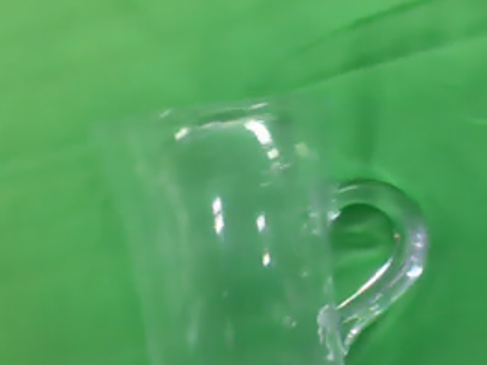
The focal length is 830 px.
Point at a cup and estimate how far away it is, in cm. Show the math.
Location: (228, 199)
Edges: (142, 296), (426, 238)
Apparent size = sqrt((426 - 142)^2 + (296 - 238)^2) = 290 px
Actual size: about 12.5 cm
Depth = focal length * actual size / apparent size = 830 * 12.5 / 290 = 35.8 cm
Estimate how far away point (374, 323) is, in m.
0.35
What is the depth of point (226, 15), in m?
0.37
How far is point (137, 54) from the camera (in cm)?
36.8
